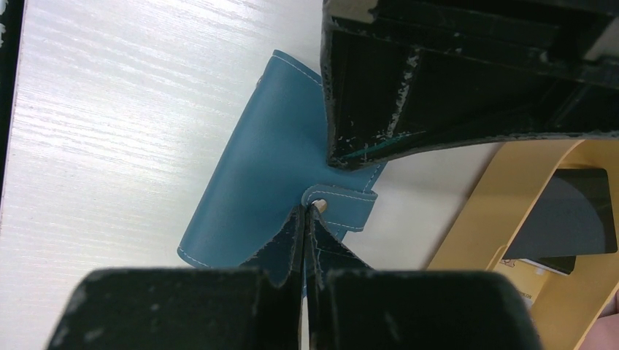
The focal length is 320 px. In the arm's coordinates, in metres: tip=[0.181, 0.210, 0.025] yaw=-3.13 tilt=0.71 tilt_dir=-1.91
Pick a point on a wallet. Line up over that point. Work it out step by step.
Wallet: at (274, 175)
Where the gripper would land: (294, 199)
Error right in the image ≈ -0.013 m
Error up in the image ≈ 0.017 m
Image right, in the arm's axes = (cos(yaw), sin(yaw)) = (cos(-3.13), sin(-3.13)) = (-1.000, -0.012)
Image up, in the arm's axes = (-sin(yaw), cos(yaw)) = (0.012, -1.000)
Move = error right × image right + error up × image up = -0.013 × (-1.000, -0.012) + 0.017 × (0.012, -1.000) = (0.013, -0.017) m
Target = tip + move = (0.181, 0.210) + (0.013, -0.017) = (0.194, 0.193) m
Distance to move = √(0.013² + (-0.017)²) = 0.021 m
Lined up before moving (within 0.02 m)? 0.021 ≥ 0.02, so no
